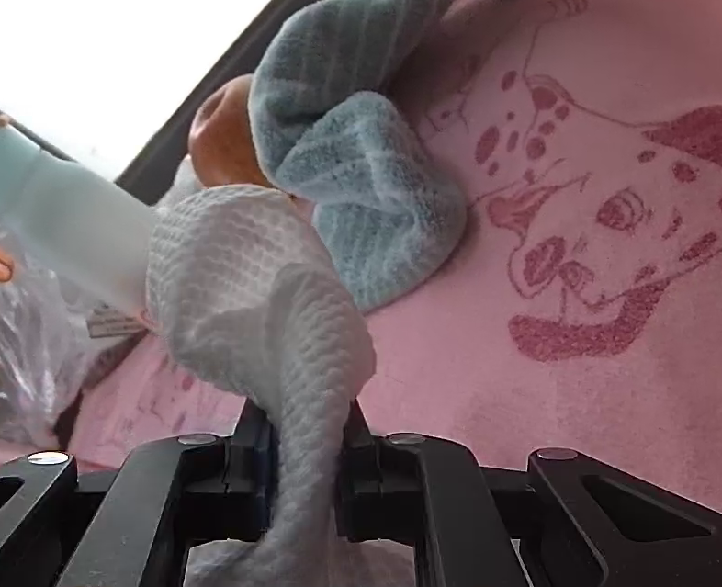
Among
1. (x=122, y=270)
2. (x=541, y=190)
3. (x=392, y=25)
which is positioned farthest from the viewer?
(x=122, y=270)

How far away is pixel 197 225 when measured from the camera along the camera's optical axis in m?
0.118

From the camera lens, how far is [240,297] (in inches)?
4.54

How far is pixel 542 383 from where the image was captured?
0.181m

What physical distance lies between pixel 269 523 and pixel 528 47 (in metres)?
0.245

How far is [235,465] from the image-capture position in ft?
0.316

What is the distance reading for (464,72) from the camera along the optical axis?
30.9cm

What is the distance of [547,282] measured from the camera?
0.199 metres

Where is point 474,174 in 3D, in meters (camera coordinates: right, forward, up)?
(0.044, 0.260, 0.046)

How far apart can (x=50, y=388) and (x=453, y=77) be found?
1.014 ft

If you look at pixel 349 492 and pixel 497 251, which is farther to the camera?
pixel 497 251

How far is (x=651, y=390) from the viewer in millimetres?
152

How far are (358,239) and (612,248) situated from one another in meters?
0.116

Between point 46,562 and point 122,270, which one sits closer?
point 46,562

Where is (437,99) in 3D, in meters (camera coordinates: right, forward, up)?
(0.037, 0.316, 0.091)

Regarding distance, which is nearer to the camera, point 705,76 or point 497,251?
point 705,76

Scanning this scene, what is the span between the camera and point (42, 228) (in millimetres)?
344

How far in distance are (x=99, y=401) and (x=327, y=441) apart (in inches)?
15.59

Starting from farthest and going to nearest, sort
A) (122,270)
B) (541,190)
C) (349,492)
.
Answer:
(122,270)
(541,190)
(349,492)

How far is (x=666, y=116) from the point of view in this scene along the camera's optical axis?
0.638ft

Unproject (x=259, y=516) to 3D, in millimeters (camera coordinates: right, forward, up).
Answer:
(-14, 94, -32)

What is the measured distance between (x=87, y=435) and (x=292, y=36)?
0.304 m

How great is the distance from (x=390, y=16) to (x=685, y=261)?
0.188 m
